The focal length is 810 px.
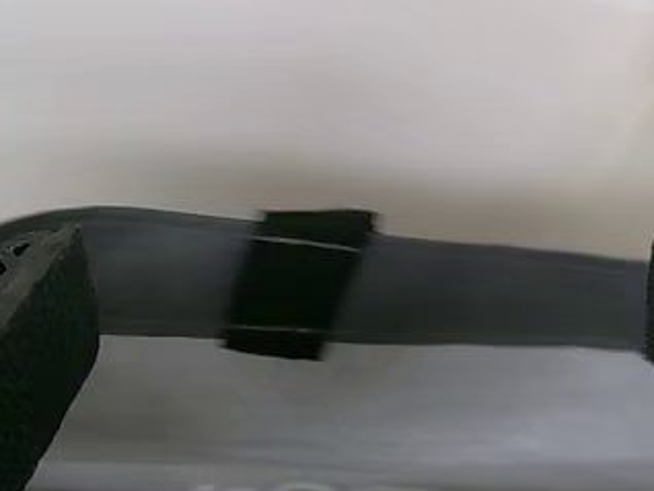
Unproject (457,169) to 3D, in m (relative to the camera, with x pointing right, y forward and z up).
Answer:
(0.079, 0.482, 0.046)

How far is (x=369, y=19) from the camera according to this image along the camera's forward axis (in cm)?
38.5

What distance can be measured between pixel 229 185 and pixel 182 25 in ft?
0.408

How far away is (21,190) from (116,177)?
0.056 metres

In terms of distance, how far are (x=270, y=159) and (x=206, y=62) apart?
0.266 feet

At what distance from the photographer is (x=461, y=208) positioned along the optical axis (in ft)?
1.698

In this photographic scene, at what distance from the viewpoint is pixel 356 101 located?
0.433 m

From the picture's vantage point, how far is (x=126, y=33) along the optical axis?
393mm

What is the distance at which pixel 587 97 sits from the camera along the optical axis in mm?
430

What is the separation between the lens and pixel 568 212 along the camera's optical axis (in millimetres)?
520

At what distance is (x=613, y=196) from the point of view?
484mm

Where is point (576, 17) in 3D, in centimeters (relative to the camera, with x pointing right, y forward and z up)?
(12.3, 38.2, 11.3)

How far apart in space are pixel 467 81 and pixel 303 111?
3.55 inches

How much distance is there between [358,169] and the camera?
1.579 ft

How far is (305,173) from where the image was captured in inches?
19.06

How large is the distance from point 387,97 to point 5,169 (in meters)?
0.219

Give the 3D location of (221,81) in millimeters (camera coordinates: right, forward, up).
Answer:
(-53, 419, 84)
